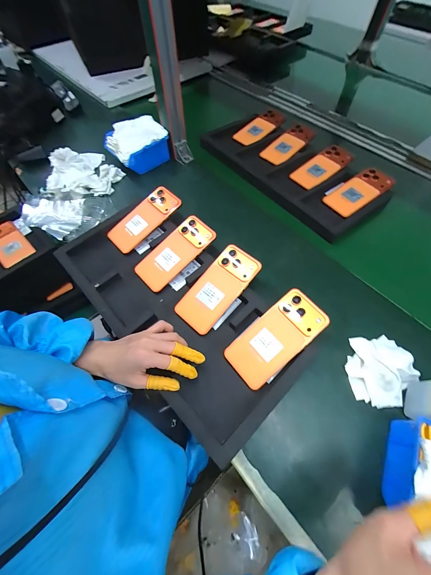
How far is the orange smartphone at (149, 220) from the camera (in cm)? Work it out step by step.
Opposite edges: (115, 246), (172, 193)
Physical size across the view ≈ 16.8 cm
Apparent size = √((172 - 115)² + (246 - 193)²) = 78 px
Focal length ≈ 230 px
Depth = focal length × physical size / apparent size = 230 × 16.8 / 78 = 49.5 cm
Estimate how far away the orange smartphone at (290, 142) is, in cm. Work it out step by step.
Opposite edges: (266, 161), (309, 128)
Physical size across the view ≈ 15.0 cm
Apparent size = √((309 - 266)² + (161 - 128)²) = 54 px
Depth = focal length × physical size / apparent size = 230 × 15.0 / 54 = 63.9 cm
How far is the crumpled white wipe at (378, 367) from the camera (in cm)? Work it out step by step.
Opposite edges: (345, 372), (419, 372)
Physical size across the view ≈ 11.6 cm
Apparent size = 419 - 345 = 74 px
Depth = focal length × physical size / apparent size = 230 × 11.6 / 74 = 36.1 cm
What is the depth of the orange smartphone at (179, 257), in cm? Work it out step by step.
Opposite edges: (144, 282), (206, 224)
Physical size across the view ≈ 16.8 cm
Apparent size = √((206 - 144)² + (282 - 224)²) = 85 px
Depth = focal length × physical size / apparent size = 230 × 16.8 / 85 = 45.5 cm
